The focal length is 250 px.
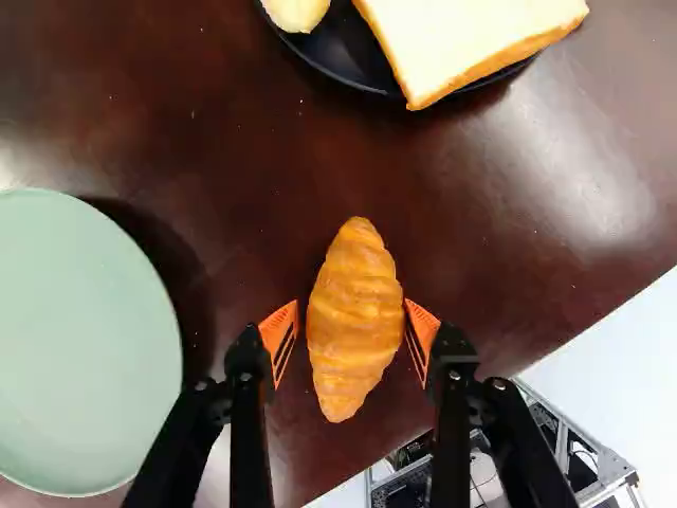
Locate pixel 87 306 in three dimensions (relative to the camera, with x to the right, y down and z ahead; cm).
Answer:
(-21.1, 3.3, 19.9)

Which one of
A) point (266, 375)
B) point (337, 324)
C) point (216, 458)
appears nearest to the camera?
point (266, 375)

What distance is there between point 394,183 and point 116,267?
0.222 metres

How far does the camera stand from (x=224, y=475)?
0.211 m

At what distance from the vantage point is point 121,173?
0.652 feet

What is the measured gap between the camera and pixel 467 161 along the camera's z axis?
0.189 metres

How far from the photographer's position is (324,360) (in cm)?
15.9

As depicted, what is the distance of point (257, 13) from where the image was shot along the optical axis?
0.188m

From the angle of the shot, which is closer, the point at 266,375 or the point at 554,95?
the point at 266,375

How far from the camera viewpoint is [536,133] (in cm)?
18.6

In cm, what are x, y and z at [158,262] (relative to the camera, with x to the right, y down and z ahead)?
(-15.4, -0.2, 20.2)

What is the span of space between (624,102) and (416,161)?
165 mm

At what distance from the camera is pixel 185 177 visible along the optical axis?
0.197m

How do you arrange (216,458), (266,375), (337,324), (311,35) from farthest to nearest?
(216,458), (311,35), (337,324), (266,375)

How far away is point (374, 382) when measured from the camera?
0.559 feet

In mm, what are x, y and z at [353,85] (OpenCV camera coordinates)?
(3, -123, 172)

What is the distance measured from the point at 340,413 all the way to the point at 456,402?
0.089 m

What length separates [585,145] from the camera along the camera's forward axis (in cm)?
18.5

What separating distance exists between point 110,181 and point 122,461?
0.752ft

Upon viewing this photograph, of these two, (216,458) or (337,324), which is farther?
(216,458)

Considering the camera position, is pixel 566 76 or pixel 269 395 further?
pixel 566 76

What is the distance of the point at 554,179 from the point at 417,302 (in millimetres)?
138

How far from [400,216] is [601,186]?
0.502 feet
